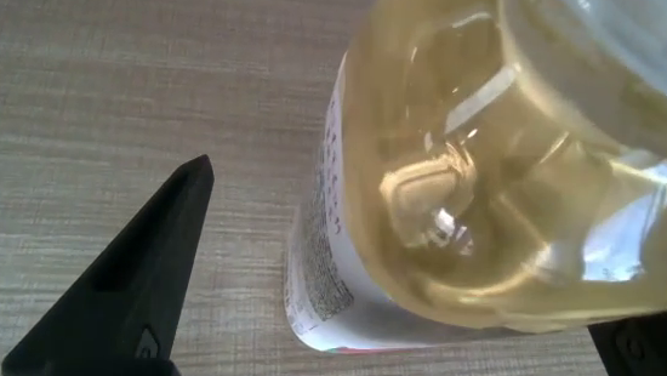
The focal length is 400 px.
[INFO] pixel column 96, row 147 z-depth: 7.0 in
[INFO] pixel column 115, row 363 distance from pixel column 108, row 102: 6.5 in
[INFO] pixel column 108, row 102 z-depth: 7.5 in
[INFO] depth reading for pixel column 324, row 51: 9.3 in
